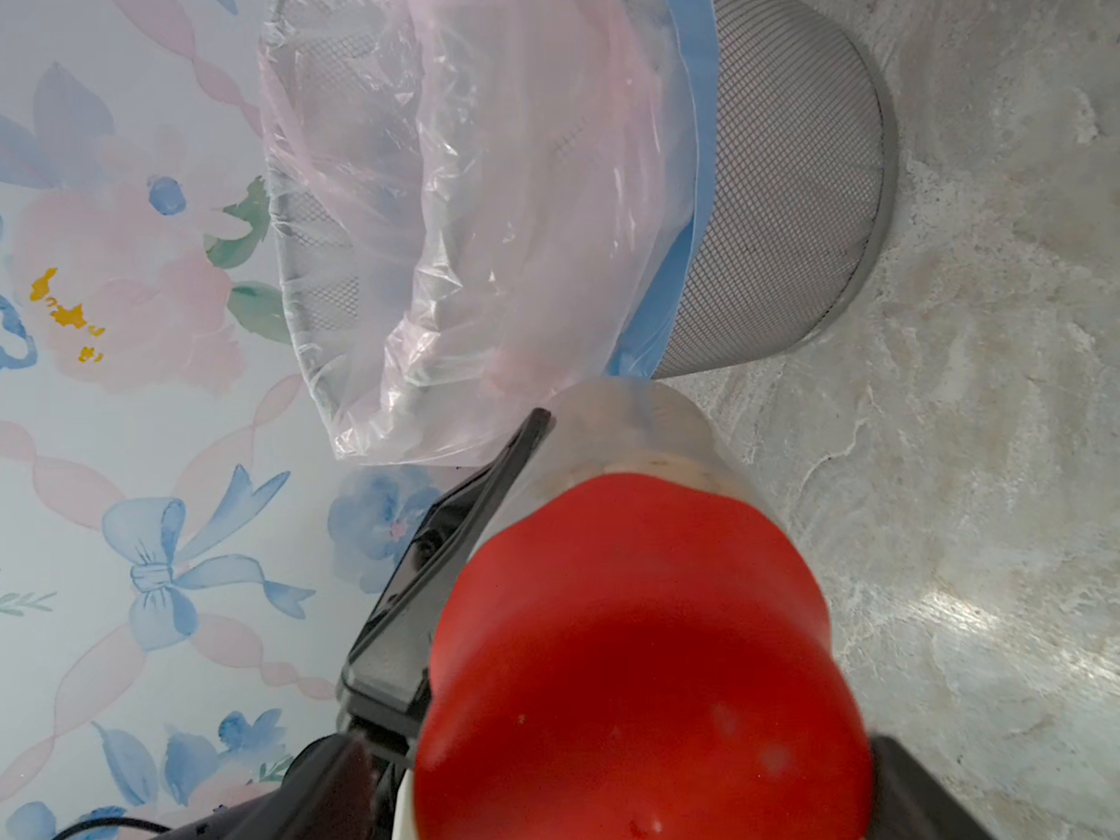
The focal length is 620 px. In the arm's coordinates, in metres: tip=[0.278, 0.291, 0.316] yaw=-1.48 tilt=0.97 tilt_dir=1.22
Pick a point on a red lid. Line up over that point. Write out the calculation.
Red lid: at (643, 749)
Going straight down, the gripper lands at: (623, 767)
Error right in the picture ≈ 0.013 m
Error up in the picture ≈ 0.012 m
Picture right, in the arm's axes = (cos(yaw), sin(yaw)) = (cos(-1.48), sin(-1.48)) = (0.091, -0.996)
Picture up, in the arm's axes = (-sin(yaw), cos(yaw)) = (0.996, 0.091)
Move = error right × picture right + error up × picture up = 0.013 × (0.091, -0.996) + 0.012 × (0.996, 0.091) = (0.013, -0.012) m
Goal = tip + move = (0.278, 0.291) + (0.013, -0.012) = (0.291, 0.279) m
Distance to move = √(0.013² + (-0.012)²) = 0.018 m
Already lined up (within 0.02 m)? 0.018 < 0.02, so yes
